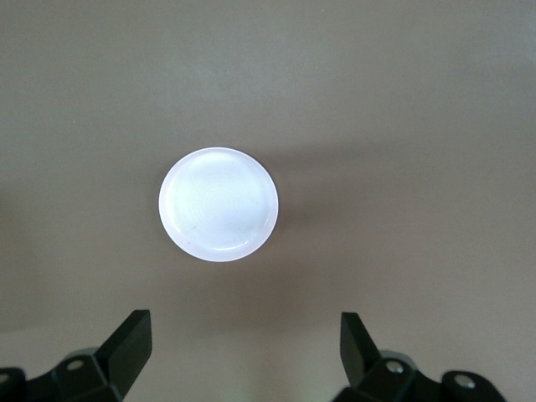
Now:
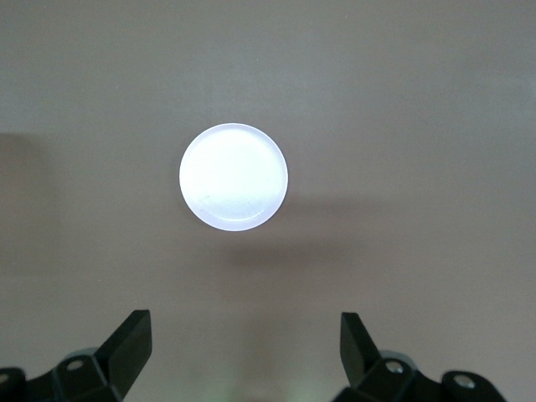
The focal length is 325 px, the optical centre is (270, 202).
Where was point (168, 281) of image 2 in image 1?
[165, 320]
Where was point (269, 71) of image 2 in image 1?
[242, 83]
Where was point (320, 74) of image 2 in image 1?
[300, 79]
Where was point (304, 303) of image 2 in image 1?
[311, 323]
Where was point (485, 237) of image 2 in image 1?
[493, 232]
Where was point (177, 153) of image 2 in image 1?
[153, 186]
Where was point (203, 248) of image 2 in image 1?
[196, 281]
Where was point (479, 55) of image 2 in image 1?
[474, 37]
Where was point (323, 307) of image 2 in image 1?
[331, 324]
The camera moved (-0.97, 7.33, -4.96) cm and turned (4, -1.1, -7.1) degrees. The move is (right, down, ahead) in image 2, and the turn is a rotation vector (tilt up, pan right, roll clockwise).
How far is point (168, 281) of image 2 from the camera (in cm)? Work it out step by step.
In image 1: (165, 320)
Lens distortion: small
Corrected for the turn = (165, 320) rotated by (-4, 1.1, 7.1) degrees = (154, 331)
Shift in y = 331 - 281 = 50 px
Pixels from centre = 331 - 202 = 129 px
Depth = (focal length * move down - pixels from centre * move ahead) / shift = (325 * 7.33 - 129 * (-4.96)) / 50 = (2382.25 - (-639.84)) / 50 = 3022.09 / 50 = 60.4 cm
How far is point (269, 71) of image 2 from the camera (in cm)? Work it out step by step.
In image 1: (242, 83)
Lens distortion: small
Corrected for the turn = (242, 83) rotated by (-4, 1.1, 7.1) degrees = (262, 106)
Shift in y = 106 - 71 = 35 px
Pixels from centre = 106 - 202 = -96 px
Depth = (focal length * move down - pixels from centre * move ahead) / shift = (325 * 7.33 - (-96) * (-4.96)) / 35 = (2382.25 - 476.16) / 35 = 1906.09 / 35 = 54.5 cm
